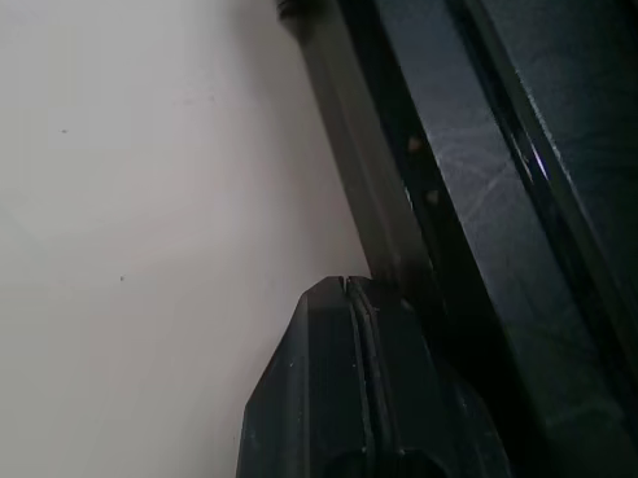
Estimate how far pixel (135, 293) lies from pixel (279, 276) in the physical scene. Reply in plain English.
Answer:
The distance separating pixel (279, 276) and pixel (135, 293) is roughly 0.028 meters.
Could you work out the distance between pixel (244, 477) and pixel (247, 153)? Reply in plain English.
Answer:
Measured point to point, pixel (244, 477) and pixel (247, 153) are 0.070 meters apart.
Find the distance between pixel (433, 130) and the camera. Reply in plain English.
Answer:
Pixel (433, 130) sits 0.078 meters from the camera.
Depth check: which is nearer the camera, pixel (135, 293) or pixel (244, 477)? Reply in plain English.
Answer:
For pixel (135, 293) versus pixel (244, 477), closer to the camera is pixel (244, 477).
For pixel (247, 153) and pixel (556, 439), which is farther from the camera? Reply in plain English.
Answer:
For pixel (247, 153) versus pixel (556, 439), the deeper object is pixel (247, 153).
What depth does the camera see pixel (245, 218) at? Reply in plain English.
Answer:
From the lens, pixel (245, 218) is about 0.105 meters away.
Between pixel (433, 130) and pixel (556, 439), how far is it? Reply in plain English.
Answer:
distance from pixel (556, 439) to pixel (433, 130) is roughly 0.046 meters
